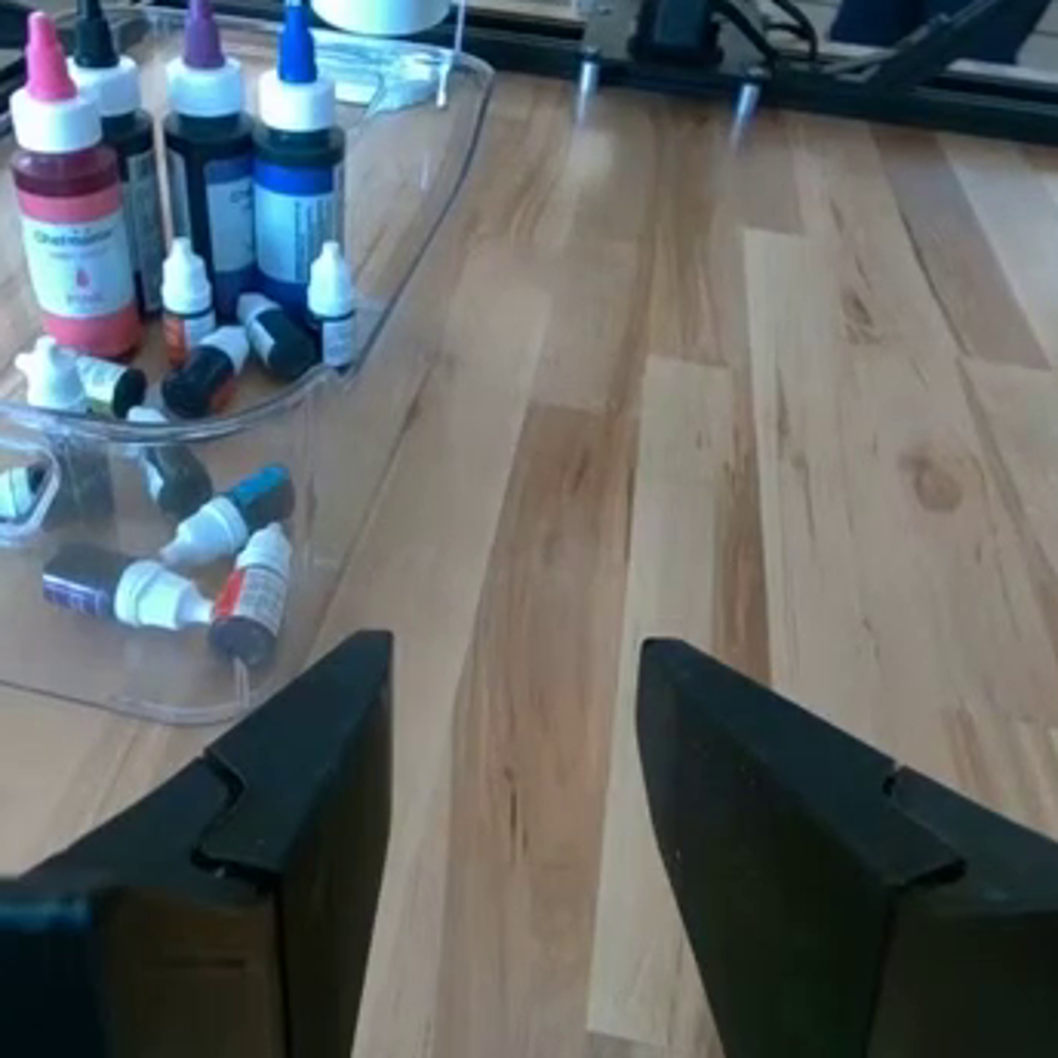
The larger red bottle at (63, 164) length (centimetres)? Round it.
about 12 cm
